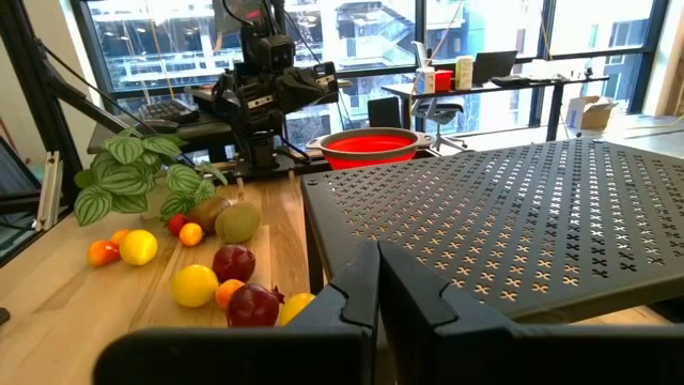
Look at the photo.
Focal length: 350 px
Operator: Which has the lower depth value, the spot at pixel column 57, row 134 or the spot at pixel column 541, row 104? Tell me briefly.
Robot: The spot at pixel column 57, row 134, I think.
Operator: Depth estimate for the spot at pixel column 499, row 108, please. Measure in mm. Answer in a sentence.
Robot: I'd say 3822 mm.
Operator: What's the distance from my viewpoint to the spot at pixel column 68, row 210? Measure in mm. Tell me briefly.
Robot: Somewhere near 676 mm.
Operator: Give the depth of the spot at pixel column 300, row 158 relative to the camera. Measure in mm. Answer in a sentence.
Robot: I'd estimate 832 mm.
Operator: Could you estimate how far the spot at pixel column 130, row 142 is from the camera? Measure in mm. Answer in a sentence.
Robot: The depth is 572 mm.
